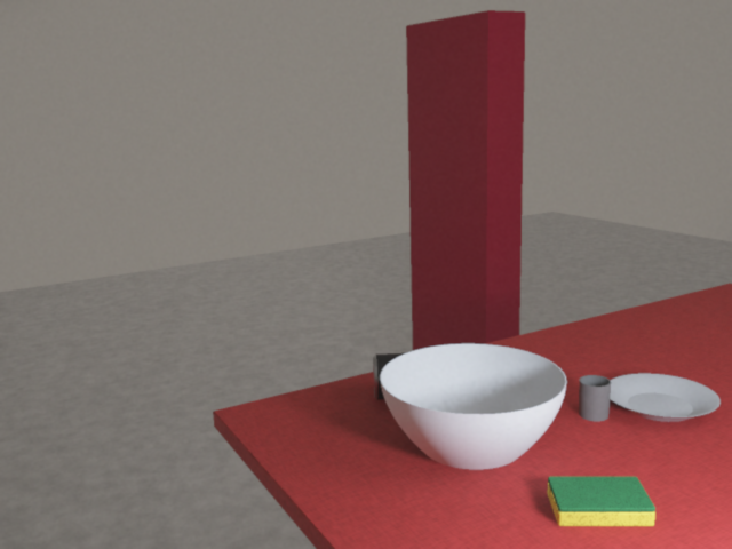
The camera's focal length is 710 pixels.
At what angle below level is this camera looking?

14 deg

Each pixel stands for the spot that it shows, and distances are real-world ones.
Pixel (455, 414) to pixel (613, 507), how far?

0.20 meters

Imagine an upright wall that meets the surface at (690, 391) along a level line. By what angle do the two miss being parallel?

60 deg

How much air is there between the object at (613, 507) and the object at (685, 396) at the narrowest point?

0.19 meters

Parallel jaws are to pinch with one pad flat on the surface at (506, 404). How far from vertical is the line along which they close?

54 deg

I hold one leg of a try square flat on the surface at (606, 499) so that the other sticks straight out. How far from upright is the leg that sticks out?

0 deg

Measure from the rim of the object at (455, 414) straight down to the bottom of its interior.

0.10 meters

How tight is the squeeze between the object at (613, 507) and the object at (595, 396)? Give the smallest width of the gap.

0.20 meters

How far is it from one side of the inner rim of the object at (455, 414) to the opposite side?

0.25 meters

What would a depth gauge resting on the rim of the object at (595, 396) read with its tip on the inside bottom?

0.05 meters

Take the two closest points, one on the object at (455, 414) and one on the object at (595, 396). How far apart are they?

0.07 meters

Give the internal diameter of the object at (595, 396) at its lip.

0.04 meters

